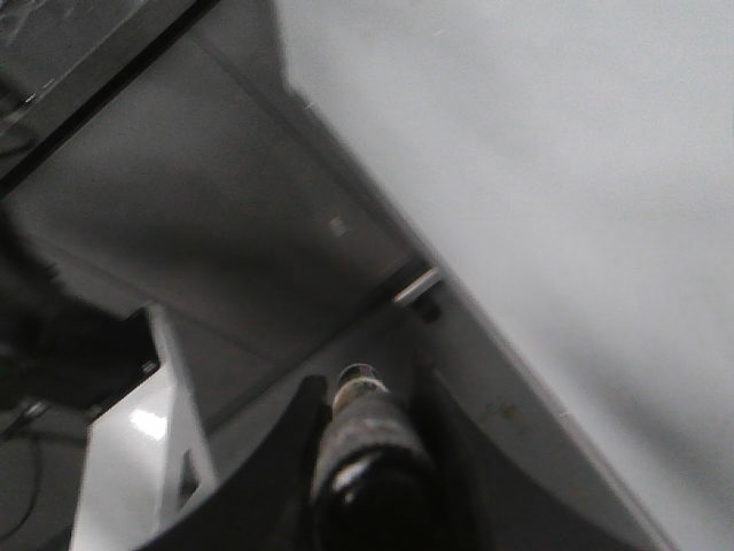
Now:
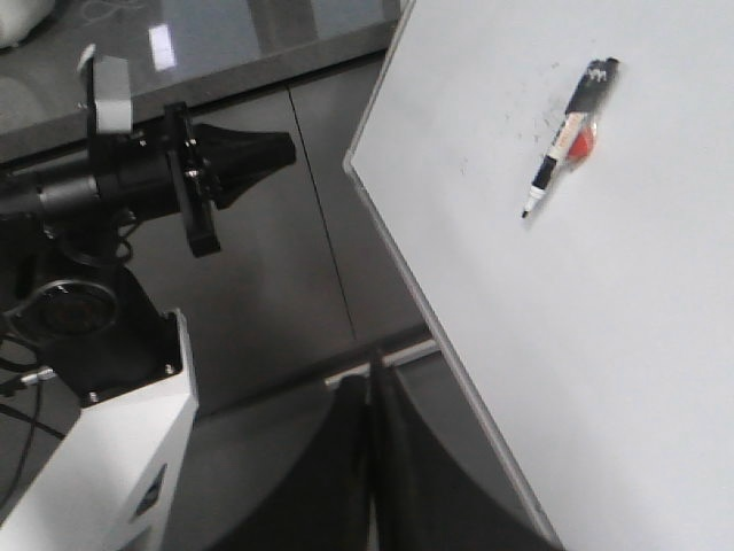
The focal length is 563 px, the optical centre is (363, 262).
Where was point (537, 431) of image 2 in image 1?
[526, 323]
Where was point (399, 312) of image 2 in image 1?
hidden
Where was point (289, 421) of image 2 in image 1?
[375, 343]
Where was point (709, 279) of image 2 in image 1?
[631, 78]
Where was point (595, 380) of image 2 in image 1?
[557, 251]
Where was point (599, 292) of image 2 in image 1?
[530, 139]
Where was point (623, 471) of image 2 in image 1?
[613, 354]
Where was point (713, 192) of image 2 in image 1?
out of view
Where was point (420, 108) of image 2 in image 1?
out of view
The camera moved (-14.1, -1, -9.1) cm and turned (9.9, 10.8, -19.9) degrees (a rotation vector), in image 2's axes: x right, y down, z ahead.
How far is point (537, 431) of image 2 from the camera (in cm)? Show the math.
Match in image 1: (526, 323)
Lens distortion: small
With the camera's turn undone = (526, 323) rotated by (-9.9, -10.8, 19.9) degrees = (375, 454)
Parallax in x = 375 - 537 = -162 px
Pixels from centre = 375 - 363 = 12 px
Depth = (focal length × move right - pixels from centre × move ahead) / parallax = (563 × (-14.1) - 12 × (-9.1)) / (-162) = (-7938.3 - (-109.2)) / (-162) = -7829.1 / (-162) = 48.3 cm
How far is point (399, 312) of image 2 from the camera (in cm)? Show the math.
Match in image 1: hidden, so can't triangulate
Depth ≈ 125.9 cm
